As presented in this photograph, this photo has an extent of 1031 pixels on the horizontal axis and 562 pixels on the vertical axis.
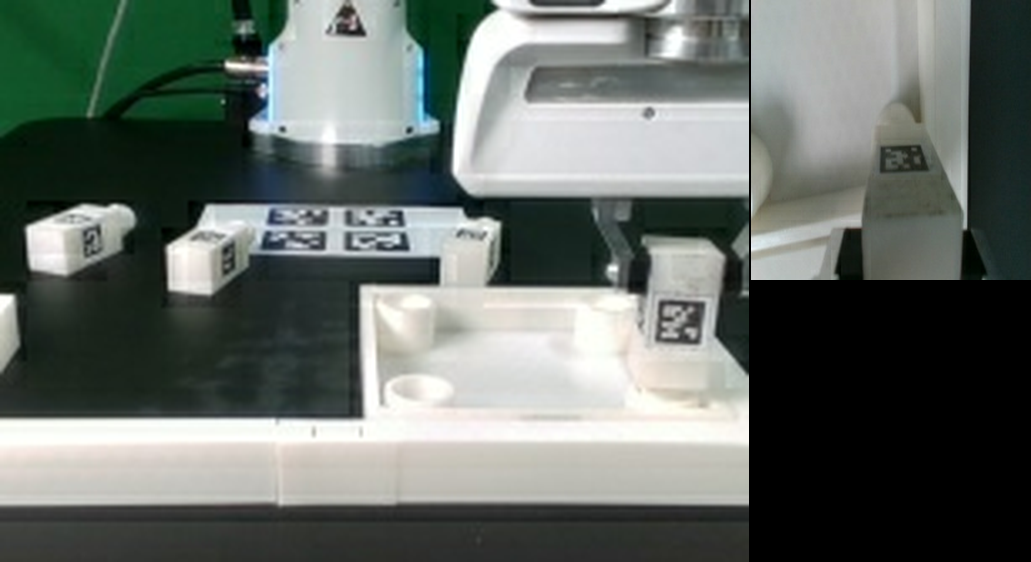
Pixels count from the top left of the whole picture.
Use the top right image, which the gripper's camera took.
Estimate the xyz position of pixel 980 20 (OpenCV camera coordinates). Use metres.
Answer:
(0.063, -0.048, 0.144)

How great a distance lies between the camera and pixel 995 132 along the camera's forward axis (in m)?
0.160

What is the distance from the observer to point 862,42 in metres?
0.143

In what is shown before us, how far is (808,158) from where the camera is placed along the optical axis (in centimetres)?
15.6

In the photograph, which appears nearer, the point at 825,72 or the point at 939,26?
the point at 939,26

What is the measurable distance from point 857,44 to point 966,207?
0.333 feet

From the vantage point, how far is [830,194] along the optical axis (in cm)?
16.0

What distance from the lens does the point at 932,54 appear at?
12.1 cm

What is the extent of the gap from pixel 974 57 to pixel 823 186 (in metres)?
0.130

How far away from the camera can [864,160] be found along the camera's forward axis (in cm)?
15.9

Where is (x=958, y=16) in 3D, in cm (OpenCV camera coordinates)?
(3.9, -4.0, 11.7)

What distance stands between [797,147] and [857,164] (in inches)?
1.84

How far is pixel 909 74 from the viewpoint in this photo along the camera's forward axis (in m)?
0.148

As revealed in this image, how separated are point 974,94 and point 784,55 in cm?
14.2

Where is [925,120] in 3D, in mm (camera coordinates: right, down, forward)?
(21, -6, 128)

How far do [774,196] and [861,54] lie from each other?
9.7 centimetres

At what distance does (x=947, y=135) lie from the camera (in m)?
0.130

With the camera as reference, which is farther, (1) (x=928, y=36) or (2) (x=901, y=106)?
(2) (x=901, y=106)

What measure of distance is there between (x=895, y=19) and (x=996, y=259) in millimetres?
150

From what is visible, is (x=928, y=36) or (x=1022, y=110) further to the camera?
(x=1022, y=110)

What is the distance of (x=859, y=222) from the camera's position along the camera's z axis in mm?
139
